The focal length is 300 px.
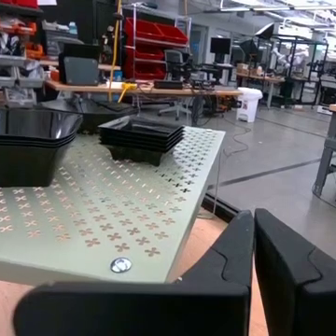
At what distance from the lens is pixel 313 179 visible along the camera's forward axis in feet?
9.576

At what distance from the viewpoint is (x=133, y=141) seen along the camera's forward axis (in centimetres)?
28.0

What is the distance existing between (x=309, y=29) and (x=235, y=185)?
132.41 inches

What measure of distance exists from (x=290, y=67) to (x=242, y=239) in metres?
5.178

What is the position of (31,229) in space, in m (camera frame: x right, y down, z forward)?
(-0.072, 0.033, 0.177)

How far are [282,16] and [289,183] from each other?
312.6 cm

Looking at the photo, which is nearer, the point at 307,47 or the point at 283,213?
the point at 283,213

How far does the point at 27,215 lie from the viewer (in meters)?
0.192

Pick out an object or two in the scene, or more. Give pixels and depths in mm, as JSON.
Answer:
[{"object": "box", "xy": [145, 136], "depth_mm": 275}]

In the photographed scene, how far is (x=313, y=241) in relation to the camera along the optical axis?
1918 mm

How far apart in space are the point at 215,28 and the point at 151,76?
2.388 m

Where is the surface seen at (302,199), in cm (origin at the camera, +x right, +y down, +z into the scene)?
(117.3, 27.5, 249.9)

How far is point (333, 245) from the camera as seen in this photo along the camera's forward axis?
1883 millimetres

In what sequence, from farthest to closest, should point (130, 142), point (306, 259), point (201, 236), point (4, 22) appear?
point (4, 22), point (201, 236), point (130, 142), point (306, 259)

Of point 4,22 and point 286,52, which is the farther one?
point 286,52

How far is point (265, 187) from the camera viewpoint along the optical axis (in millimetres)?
2672

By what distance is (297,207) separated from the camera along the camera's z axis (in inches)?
92.53

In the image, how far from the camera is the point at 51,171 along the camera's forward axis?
237 mm
